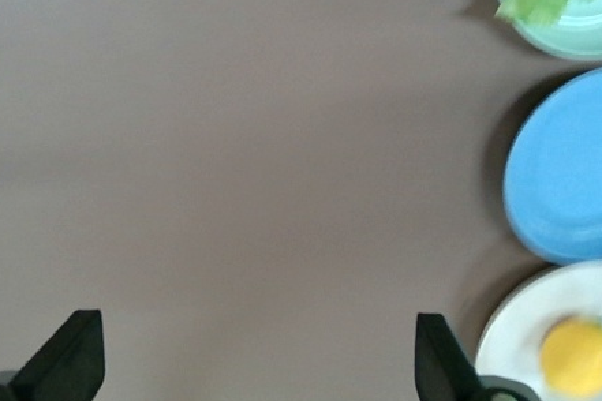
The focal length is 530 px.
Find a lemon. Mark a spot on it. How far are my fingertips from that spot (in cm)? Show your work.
Where the fingertips would meet: pixel (259, 342), depth ≈ 16.4 cm
Lemon: pixel (578, 353), depth ≈ 53.9 cm
Forward = object depth − fingertip depth = 53.9 − 16.4 = 37.5 cm
Right of the fingertips ≈ 30.4 cm
Down from the fingertips ≈ 15.6 cm
Total distance = √(forward² + right² + down²) = √(37.5² + 30.4² + 15.6²) = 50.7 cm
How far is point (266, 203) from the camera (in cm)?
50.4
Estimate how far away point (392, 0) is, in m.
0.452
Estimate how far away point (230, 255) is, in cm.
51.9
